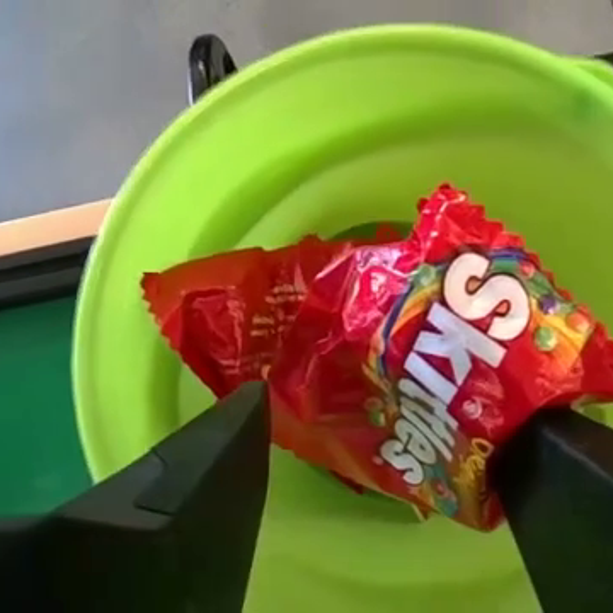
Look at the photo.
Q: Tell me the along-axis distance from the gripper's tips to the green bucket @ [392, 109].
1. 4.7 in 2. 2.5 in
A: 2. 2.5 in
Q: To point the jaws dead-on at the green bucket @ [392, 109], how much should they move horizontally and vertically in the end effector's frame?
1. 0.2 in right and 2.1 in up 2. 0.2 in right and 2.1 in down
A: 1. 0.2 in right and 2.1 in up
